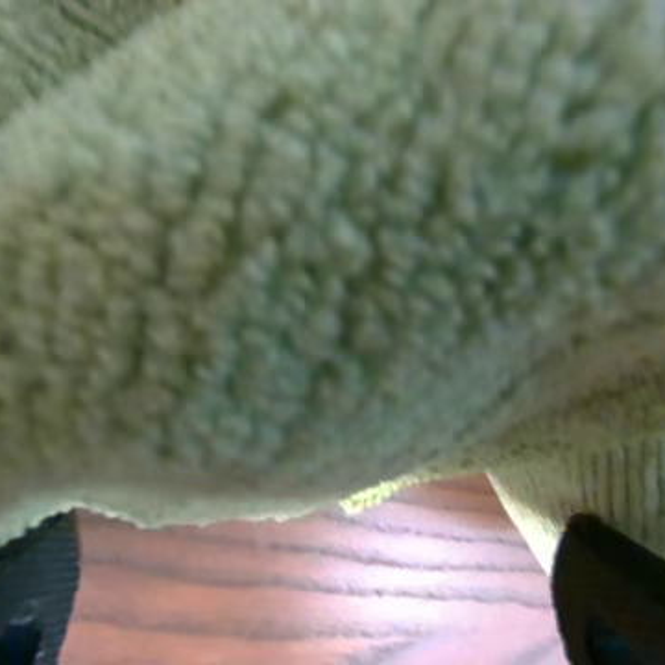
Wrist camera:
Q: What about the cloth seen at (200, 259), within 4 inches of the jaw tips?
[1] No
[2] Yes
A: [2]
